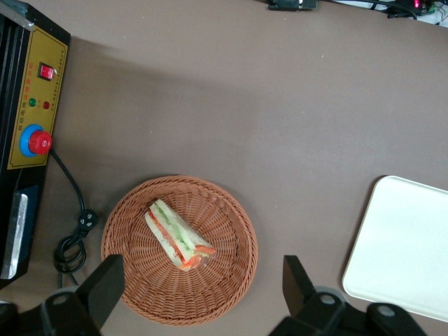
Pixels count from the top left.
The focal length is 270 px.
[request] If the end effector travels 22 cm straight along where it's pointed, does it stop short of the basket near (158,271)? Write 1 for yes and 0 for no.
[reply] 1
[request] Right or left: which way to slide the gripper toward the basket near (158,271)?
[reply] Left.
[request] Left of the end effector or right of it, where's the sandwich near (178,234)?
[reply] Left.
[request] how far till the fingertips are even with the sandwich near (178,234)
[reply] 282 mm.
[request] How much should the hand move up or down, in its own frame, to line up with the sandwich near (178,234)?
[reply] 102 mm down.
